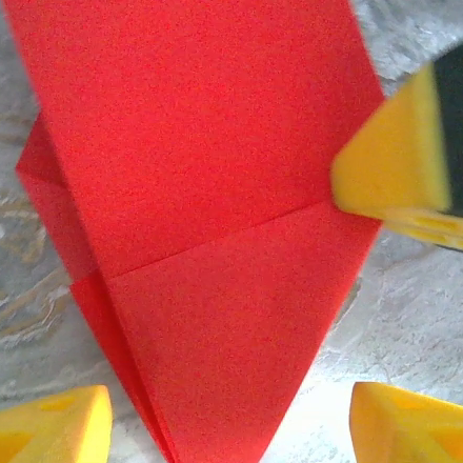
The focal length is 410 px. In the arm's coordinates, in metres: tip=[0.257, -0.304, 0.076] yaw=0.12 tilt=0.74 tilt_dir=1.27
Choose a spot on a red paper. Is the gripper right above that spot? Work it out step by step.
Red paper: at (197, 208)
Where the gripper would land: (188, 391)
Offset right in the picture ~ -0.003 m
Offset up in the picture ~ 0.053 m
Picture right, in the arm's axes = (cos(yaw), sin(yaw)) = (cos(0.12), sin(0.12)) = (0.993, 0.120)
Picture up, in the arm's axes = (-sin(yaw), cos(yaw)) = (-0.120, 0.993)
Move = offset right * picture right + offset up * picture up = -0.003 * (0.993, 0.120) + 0.053 * (-0.120, 0.993) = (-0.009, 0.052) m
New position = tip + move = (0.257, -0.304) + (-0.009, 0.052) = (0.248, -0.252) m
Length of the move = sqrt((-0.009)**2 + 0.052**2) = 0.053 m
Lined up (within 0.02 m)? 0.053 >= 0.02, so no
